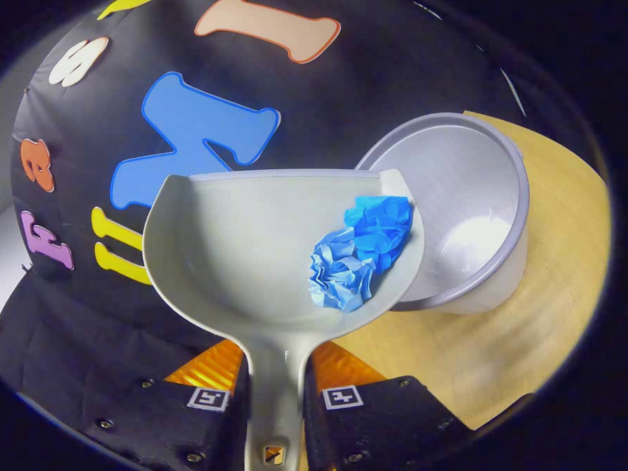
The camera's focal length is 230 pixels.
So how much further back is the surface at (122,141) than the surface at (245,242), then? 16.1 centimeters
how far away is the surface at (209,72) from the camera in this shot 31.1 centimeters
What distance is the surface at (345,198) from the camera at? 18.1 centimeters
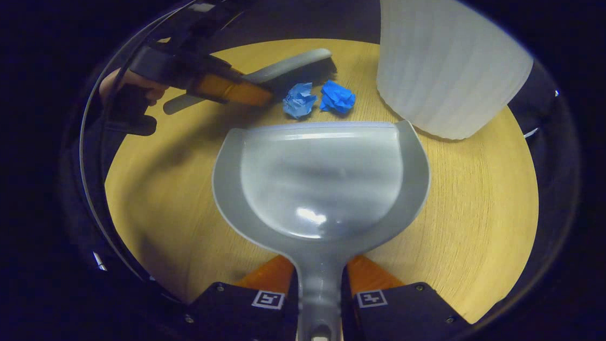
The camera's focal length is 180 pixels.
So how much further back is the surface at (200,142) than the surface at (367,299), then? 17.4 centimeters
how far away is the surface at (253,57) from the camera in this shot 33.1 centimeters
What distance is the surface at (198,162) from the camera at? 21.6 centimeters
